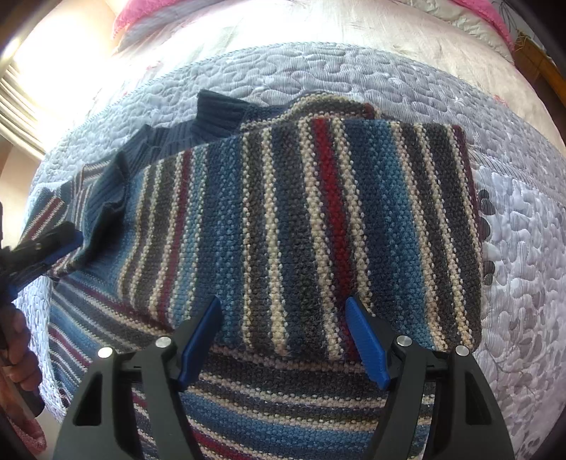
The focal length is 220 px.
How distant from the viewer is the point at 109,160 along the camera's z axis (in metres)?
0.21

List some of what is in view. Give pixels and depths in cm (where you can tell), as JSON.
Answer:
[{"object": "lilac quilt", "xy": [353, 71], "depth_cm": 16.2}, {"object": "knit sweater", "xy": [318, 226], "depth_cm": 12.1}, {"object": "curtain", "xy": [13, 105]}, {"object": "cuff", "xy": [103, 212], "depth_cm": 15.1}]

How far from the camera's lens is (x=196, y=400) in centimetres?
12.3

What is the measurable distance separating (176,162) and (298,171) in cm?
10.8

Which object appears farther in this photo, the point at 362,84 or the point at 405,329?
the point at 362,84

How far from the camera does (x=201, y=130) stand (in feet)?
0.56

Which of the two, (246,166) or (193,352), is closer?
(193,352)

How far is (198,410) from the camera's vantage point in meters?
0.12

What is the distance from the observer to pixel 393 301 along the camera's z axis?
110 mm

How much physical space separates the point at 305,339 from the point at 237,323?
39 millimetres

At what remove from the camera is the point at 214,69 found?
0.679 feet

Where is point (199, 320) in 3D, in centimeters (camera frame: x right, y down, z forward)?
(-3.7, 3.5, 8.8)

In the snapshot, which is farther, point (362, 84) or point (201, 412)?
point (362, 84)

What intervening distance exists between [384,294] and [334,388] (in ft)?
0.21

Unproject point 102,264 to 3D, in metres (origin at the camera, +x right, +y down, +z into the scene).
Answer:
(-0.181, 0.023, 0.162)

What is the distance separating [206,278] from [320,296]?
0.237 ft

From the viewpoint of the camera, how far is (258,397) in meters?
0.11

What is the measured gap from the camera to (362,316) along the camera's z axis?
0.301ft
